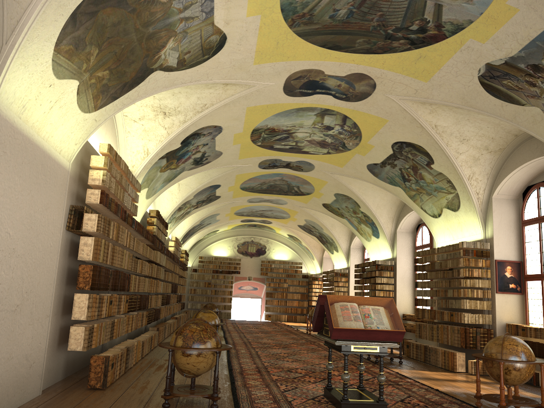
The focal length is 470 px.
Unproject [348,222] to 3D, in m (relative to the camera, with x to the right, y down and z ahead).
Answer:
(4.17, 0.48, 25.56)

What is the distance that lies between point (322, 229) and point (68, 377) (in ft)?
72.0

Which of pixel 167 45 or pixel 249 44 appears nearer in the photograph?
pixel 167 45

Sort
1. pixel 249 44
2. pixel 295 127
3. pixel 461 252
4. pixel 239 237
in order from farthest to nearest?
pixel 239 237 > pixel 295 127 > pixel 461 252 > pixel 249 44

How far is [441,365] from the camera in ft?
47.1

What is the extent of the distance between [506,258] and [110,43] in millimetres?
12438

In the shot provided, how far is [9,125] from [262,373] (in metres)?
7.98

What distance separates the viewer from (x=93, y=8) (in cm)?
663

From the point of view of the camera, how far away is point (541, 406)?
8367 mm

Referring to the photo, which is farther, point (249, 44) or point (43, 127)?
point (249, 44)

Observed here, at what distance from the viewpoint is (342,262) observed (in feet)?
102

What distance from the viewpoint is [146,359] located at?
1301 centimetres

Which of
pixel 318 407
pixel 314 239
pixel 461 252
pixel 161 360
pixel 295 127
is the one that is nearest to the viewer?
pixel 318 407

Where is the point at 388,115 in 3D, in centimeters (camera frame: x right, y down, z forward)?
(337, -285, 1362)

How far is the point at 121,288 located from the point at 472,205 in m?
10.7

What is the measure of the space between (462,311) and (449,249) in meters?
2.19

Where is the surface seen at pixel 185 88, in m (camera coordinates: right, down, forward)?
(-2.17, -3.12, 11.83)

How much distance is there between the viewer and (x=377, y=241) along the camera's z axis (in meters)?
23.6

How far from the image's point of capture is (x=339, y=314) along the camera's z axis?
8.12 meters

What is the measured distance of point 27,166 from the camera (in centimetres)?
702

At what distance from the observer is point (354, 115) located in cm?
1421

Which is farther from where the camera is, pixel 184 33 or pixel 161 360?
pixel 161 360

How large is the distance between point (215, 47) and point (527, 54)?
620 centimetres
